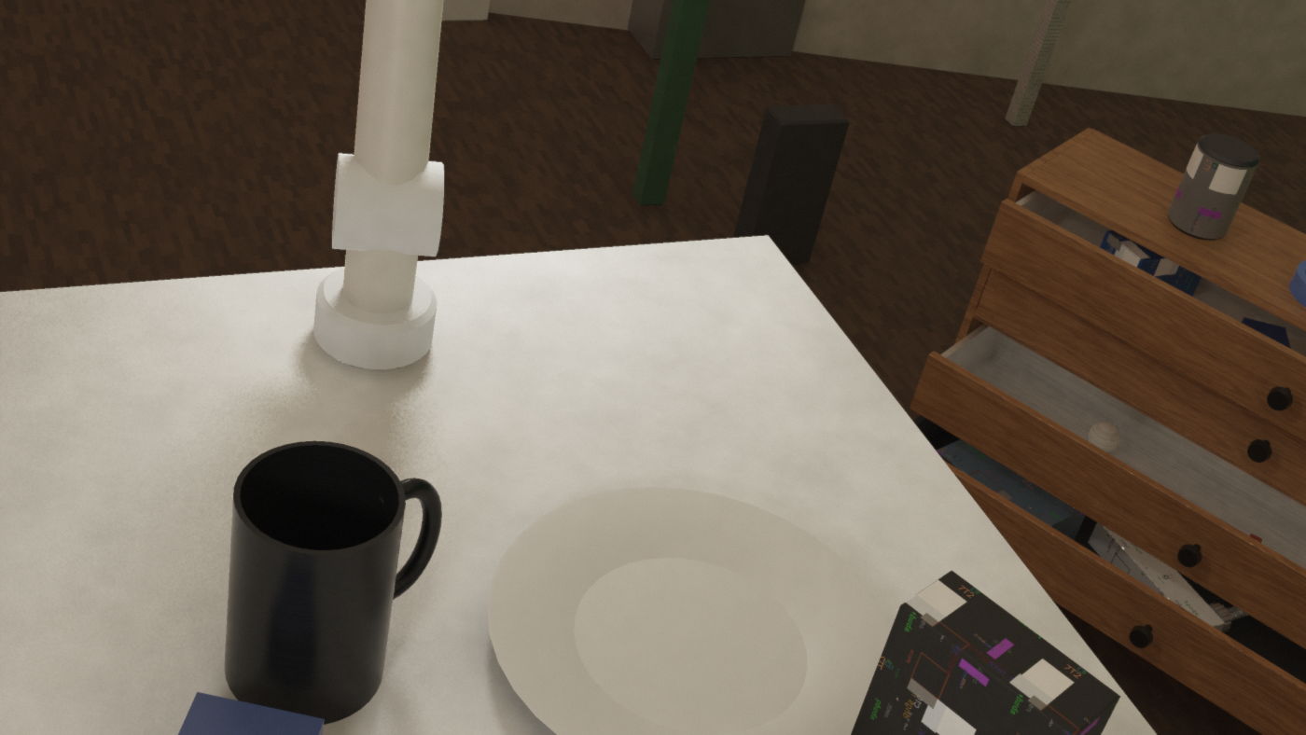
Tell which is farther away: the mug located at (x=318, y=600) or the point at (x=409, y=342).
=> The point at (x=409, y=342).
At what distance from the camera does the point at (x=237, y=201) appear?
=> 104.7 inches.
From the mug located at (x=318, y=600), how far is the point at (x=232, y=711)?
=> 2.5 inches.
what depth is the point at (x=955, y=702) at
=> 27.7 inches.
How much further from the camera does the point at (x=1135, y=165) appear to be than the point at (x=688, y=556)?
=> 47.6 inches.
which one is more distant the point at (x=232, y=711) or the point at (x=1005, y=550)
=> The point at (x=1005, y=550).
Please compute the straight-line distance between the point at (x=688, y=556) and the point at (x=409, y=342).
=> 8.8 inches.
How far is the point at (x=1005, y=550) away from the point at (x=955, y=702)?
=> 12.8 inches.
